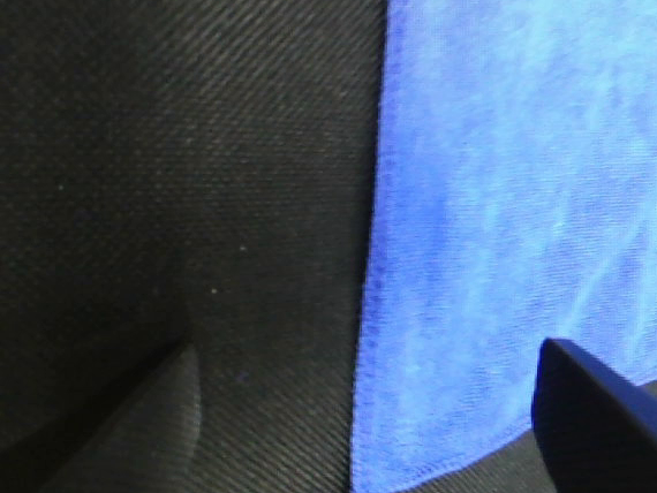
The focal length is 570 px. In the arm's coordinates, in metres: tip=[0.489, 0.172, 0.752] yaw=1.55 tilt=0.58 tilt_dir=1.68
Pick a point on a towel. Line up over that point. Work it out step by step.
Towel: pixel (557, 194)
Spot straight below the gripper: (310, 335)
Gap right in the picture ≈ 0.095 m
Gap up in the picture ≈ 0.024 m
Picture right, in the arm's axes = (cos(yaw), sin(yaw)) = (cos(1.55), sin(1.55)) = (0.021, 1.000)
Picture up, in the arm's axes = (-sin(yaw), cos(yaw)) = (-1.000, 0.021)
Move = gap right × picture right + gap up × picture up = 0.095 × (0.021, 1.000) + 0.024 × (-1.000, 0.021) = (-0.022, 0.096) m
Goal = tip + move = (0.489, 0.172) + (-0.022, 0.096) = (0.467, 0.268) m
Length of the move = √((-0.022)² + 0.096²) = 0.098 m
Lined up before the move (within 0.02 m)? 0.098 ≥ 0.02, so no
